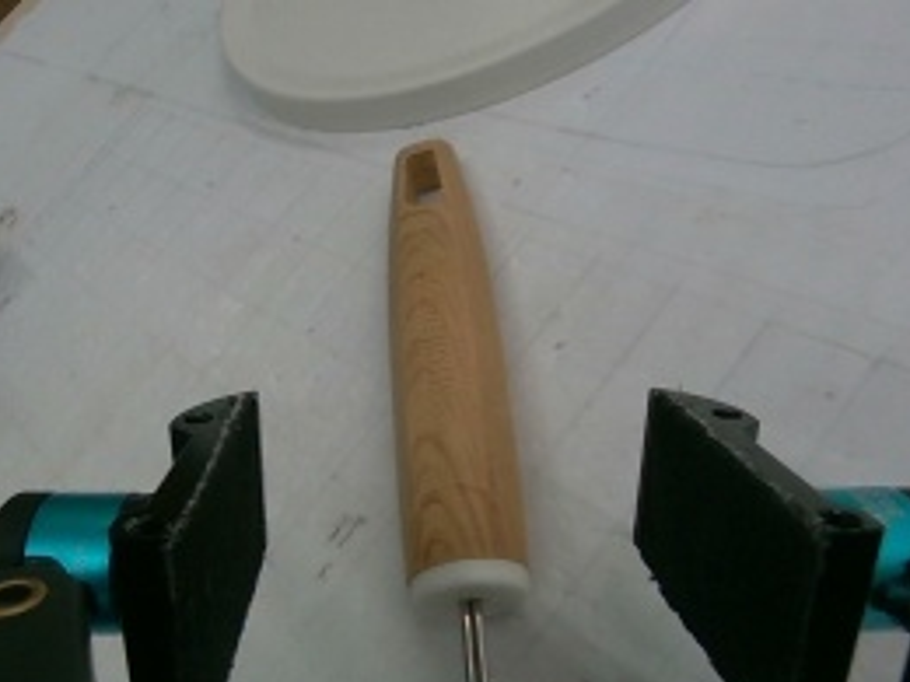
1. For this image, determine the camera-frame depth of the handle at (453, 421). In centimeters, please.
13.9 centimetres, roughly.
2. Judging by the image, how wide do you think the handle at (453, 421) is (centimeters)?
Probably around 2.2 centimetres.
